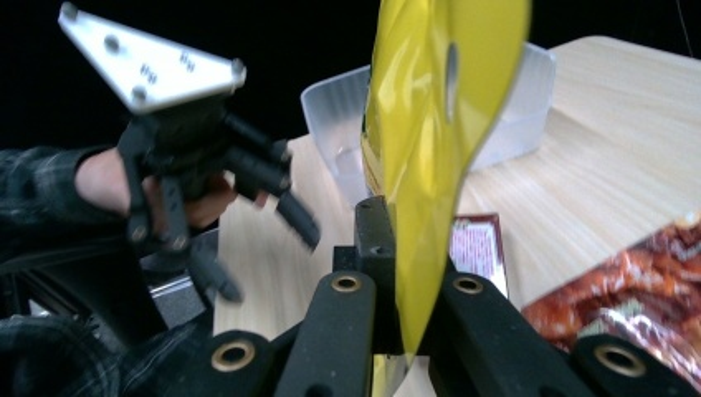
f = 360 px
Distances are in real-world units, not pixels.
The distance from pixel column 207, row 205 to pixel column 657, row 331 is 29.8 centimetres.
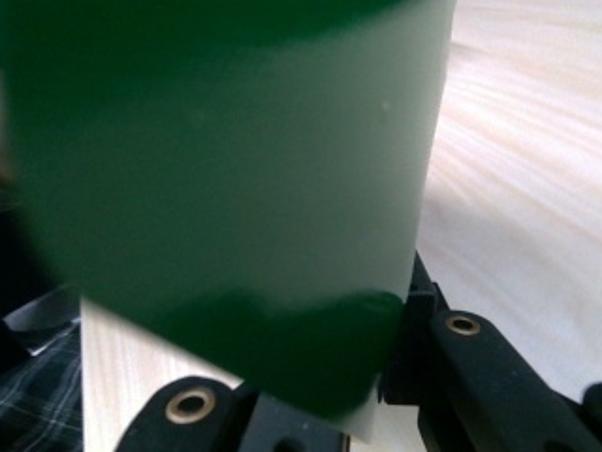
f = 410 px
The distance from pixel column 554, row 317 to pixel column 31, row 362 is 40.5 centimetres.
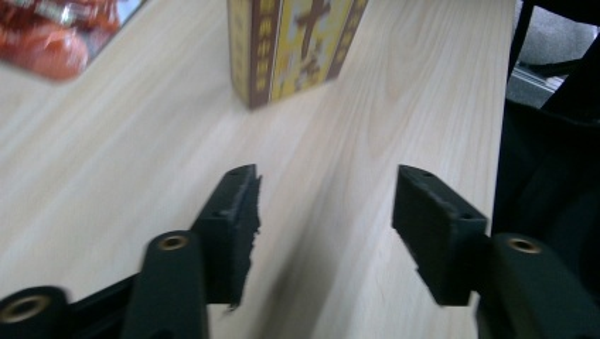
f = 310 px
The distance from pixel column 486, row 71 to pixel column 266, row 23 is 16.5 centimetres.
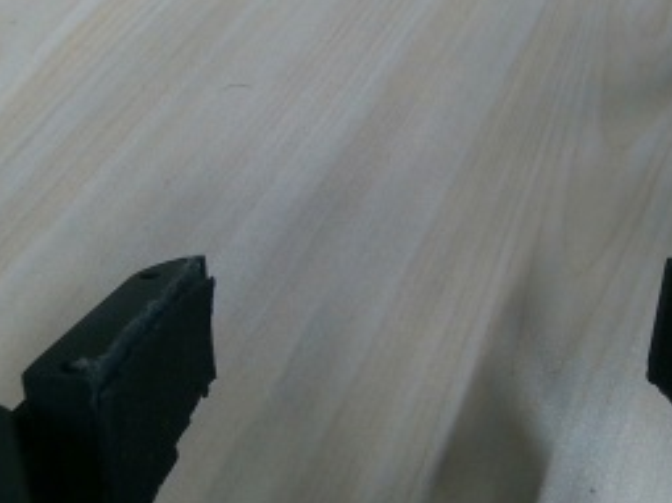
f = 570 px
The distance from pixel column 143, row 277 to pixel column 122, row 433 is 2.6 centimetres.
